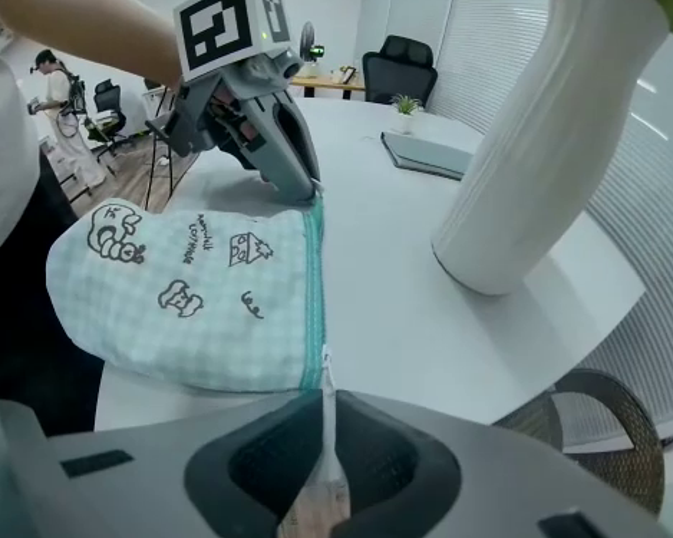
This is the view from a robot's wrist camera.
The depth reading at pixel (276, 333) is 0.10 meters.
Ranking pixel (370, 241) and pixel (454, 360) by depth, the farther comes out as pixel (370, 241).
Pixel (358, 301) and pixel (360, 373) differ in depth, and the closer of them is pixel (360, 373).
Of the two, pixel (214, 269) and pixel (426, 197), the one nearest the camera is pixel (214, 269).
